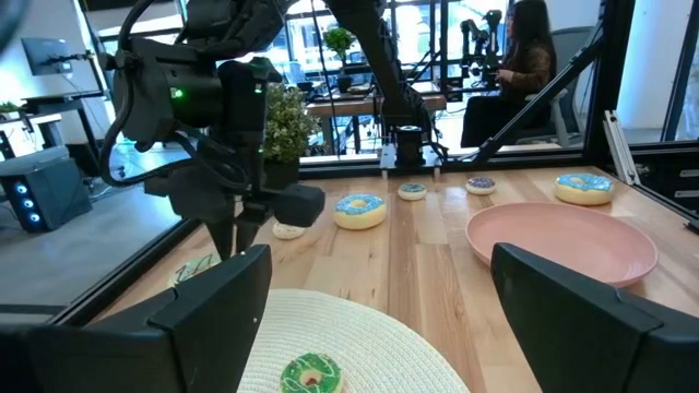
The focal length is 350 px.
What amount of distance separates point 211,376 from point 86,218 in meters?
3.772

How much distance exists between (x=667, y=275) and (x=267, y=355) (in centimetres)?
41.0

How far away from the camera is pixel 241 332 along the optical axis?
0.086 m

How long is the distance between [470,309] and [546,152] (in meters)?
0.493

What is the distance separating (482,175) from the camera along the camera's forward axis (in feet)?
2.275

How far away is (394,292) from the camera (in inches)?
15.15

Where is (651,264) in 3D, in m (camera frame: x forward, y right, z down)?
(0.337, 0.289, 0.062)

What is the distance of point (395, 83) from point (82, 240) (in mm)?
2973

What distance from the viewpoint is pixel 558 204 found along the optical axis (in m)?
0.479

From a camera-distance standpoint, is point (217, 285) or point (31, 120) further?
point (31, 120)

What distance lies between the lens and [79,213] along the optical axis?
10.439 ft

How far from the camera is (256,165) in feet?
1.132

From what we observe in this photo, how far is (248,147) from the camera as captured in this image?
0.335m

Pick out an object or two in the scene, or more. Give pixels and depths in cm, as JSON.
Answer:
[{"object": "table", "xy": [426, 240], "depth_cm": 48.2}]

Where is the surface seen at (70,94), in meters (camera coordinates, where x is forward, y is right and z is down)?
(3.609, -2.902, -1.095)

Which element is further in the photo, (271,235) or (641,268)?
(271,235)

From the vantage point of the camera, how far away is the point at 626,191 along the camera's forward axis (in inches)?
21.72

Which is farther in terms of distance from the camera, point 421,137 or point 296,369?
point 421,137
